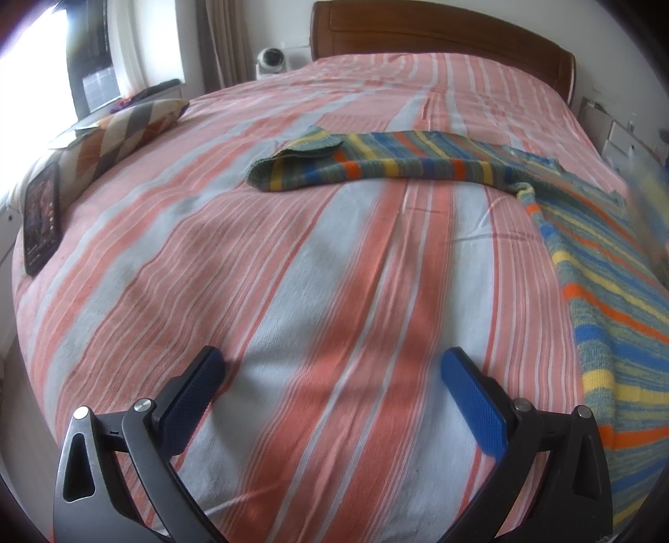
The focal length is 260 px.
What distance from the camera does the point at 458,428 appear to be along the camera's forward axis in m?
0.07

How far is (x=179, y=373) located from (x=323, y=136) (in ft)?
0.70

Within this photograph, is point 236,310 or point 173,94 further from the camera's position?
point 173,94

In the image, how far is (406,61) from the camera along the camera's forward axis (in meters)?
1.02

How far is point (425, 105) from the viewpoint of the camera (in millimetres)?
369

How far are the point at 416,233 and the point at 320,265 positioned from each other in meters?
0.06

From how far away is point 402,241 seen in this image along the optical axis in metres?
0.13

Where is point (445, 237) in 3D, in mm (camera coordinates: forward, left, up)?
(134, -64, 21)

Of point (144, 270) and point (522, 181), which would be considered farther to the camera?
point (522, 181)

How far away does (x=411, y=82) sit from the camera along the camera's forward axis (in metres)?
0.67

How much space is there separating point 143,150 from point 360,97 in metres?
0.38

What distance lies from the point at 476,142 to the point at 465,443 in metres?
0.33

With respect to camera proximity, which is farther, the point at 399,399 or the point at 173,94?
the point at 173,94

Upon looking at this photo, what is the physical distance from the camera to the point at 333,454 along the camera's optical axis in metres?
0.07

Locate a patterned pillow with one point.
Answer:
(125, 129)

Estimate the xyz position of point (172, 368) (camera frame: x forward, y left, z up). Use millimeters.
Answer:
(89, 67, -40)

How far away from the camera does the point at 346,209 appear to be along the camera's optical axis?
0.494 feet

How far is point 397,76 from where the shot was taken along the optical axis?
801mm

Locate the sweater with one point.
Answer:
(401, 161)
